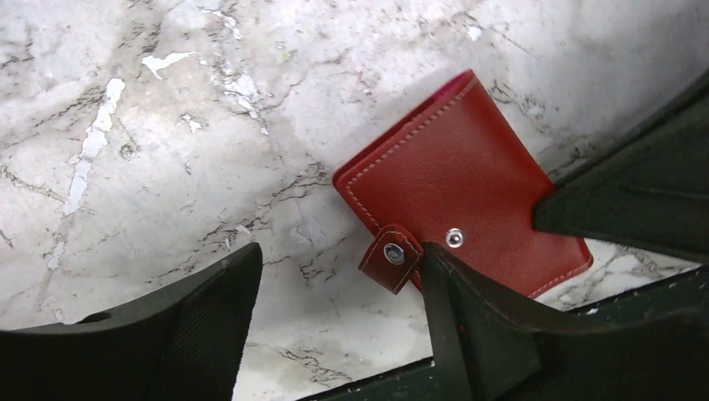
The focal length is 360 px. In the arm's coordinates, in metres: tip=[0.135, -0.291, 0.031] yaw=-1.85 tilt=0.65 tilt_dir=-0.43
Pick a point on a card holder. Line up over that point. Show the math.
Card holder: at (444, 185)
Going straight down, the gripper lands at: (336, 233)
Offset right in the picture ≈ 0.044 m
Offset up in the picture ≈ 0.026 m
Picture right, in the arm's axes = (cos(yaw), sin(yaw)) = (cos(-1.85), sin(-1.85)) = (-0.276, -0.961)
Picture up, in the arm's axes = (-sin(yaw), cos(yaw)) = (0.961, -0.276)
Move = offset right * picture right + offset up * picture up = 0.044 * (-0.276, -0.961) + 0.026 * (0.961, -0.276) = (0.013, -0.049) m
New position = tip + move = (0.135, -0.291) + (0.013, -0.049) = (0.148, -0.340) m
Length of the move = sqrt(0.013^2 + (-0.049)^2) = 0.051 m
Lined up to begin with (within 0.02 m)? 0.051 >= 0.02, so no
